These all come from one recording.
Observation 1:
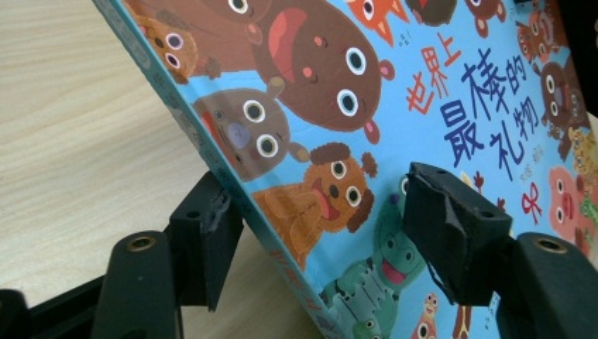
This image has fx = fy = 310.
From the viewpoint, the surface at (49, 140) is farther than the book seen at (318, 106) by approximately 9.3 cm.
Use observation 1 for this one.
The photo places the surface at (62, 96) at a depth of 19.9 cm.
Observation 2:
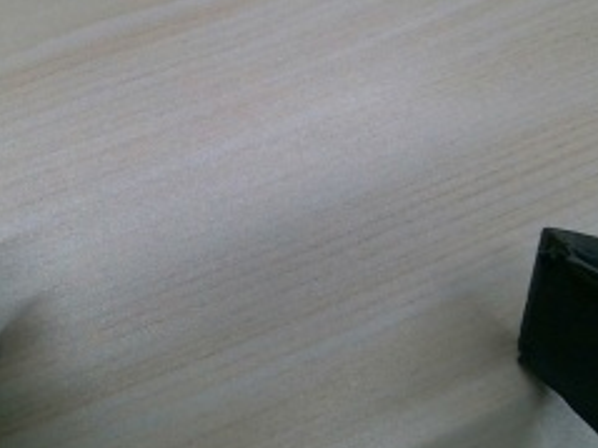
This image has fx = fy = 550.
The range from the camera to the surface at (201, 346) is 9.8 cm.
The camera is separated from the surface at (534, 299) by 9.0 cm.
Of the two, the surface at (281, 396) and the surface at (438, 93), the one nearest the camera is the surface at (281, 396).
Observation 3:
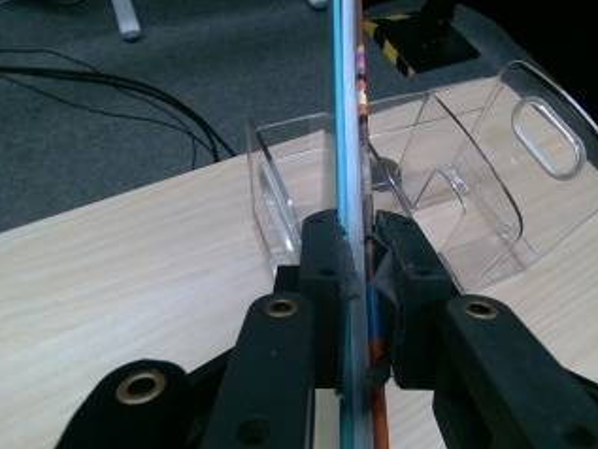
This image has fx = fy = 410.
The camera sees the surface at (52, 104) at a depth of 131.3 cm.
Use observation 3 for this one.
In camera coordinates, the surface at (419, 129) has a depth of 37.5 cm.
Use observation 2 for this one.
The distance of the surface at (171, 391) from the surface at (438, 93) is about 9.0 cm.
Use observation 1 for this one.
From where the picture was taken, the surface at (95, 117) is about 19.7 cm away.
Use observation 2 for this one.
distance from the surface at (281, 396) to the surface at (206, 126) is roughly 6.0 cm
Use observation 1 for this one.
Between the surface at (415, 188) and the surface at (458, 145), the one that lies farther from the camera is the surface at (458, 145).
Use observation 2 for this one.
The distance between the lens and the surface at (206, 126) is 12.0 cm.
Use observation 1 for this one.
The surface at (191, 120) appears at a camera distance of 7.1 cm.
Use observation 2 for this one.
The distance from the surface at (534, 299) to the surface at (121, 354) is 6.9 cm.
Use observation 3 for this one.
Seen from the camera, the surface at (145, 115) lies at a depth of 131.1 cm.
